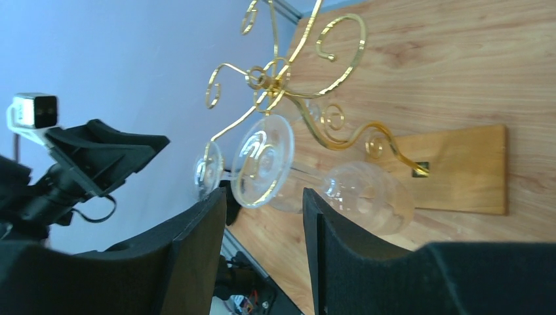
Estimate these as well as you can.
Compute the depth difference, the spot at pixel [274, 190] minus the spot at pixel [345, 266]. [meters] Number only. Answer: 0.130
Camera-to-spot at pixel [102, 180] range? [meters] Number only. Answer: 0.357
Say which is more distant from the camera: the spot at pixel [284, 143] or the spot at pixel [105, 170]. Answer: spot at pixel [105, 170]
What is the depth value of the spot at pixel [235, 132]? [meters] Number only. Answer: 0.930
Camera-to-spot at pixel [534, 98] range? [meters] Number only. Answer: 0.368
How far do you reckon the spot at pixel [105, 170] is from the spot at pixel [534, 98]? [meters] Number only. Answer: 0.564
